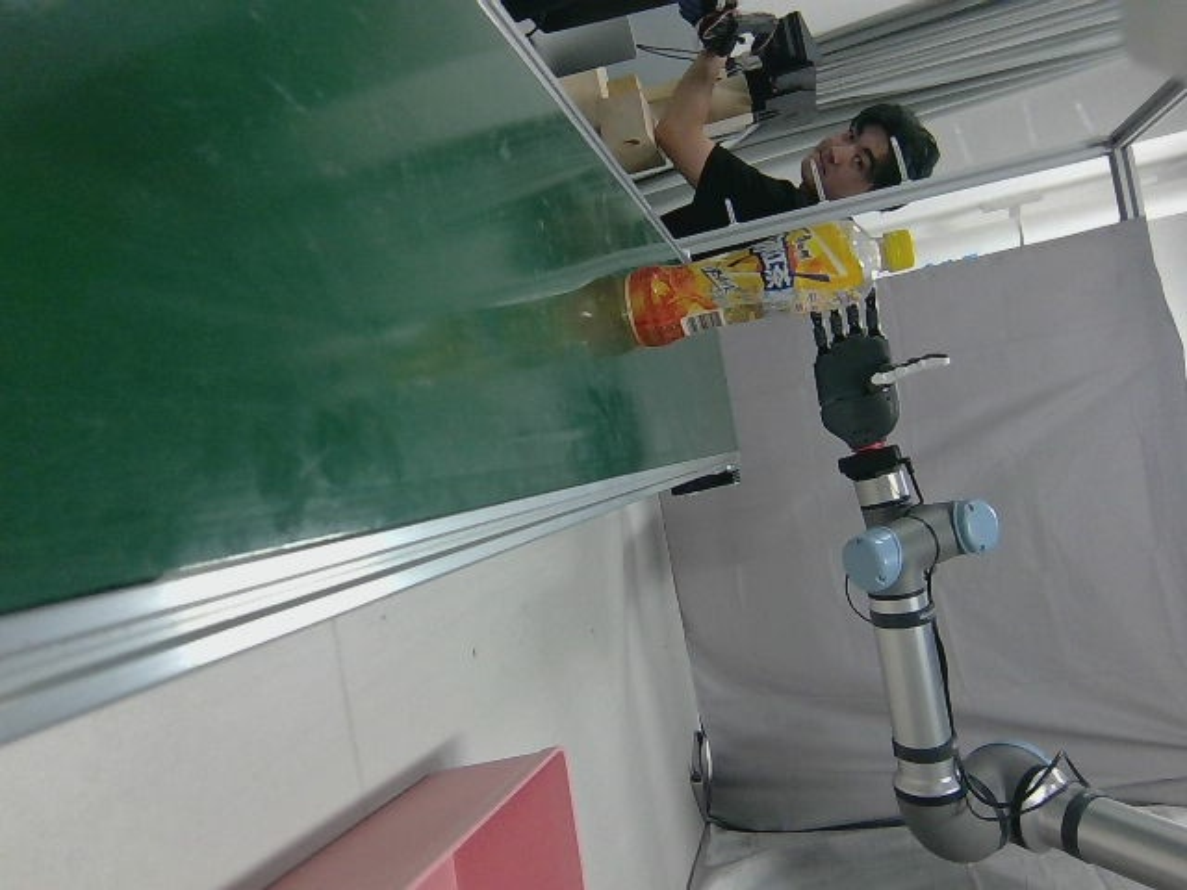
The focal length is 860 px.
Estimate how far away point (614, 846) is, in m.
1.02
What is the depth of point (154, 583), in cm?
15.7
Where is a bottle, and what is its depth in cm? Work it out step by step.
Pixel: (707, 305)
Endpoints: (762, 241), (776, 312)
Span in pixels = sqrt((776 - 762)**2 + (312 - 241)**2) = 72 px
True span ~ 5.9 cm
Depth = focal length * true span / span in pixels = 860 * 5.9 / 72 = 70.5 cm
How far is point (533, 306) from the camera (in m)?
0.42
